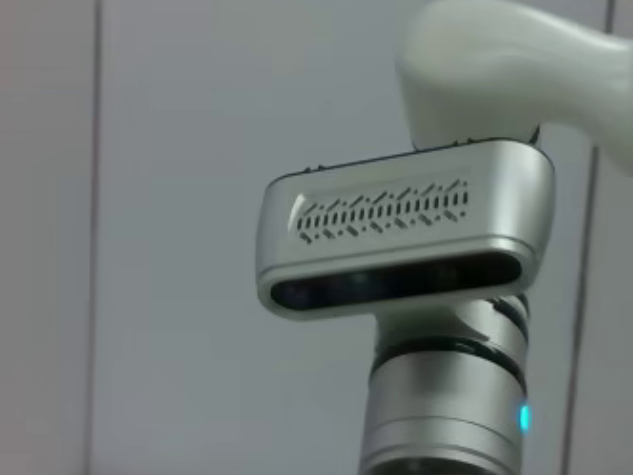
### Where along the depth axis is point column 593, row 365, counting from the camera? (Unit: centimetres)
That's 84.2 centimetres.

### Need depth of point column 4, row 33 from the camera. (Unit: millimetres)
It's about 778 millimetres away.

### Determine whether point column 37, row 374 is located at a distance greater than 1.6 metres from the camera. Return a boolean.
False

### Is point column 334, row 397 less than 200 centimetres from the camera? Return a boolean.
True

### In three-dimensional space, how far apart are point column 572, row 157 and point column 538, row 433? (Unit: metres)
0.205 metres or so.

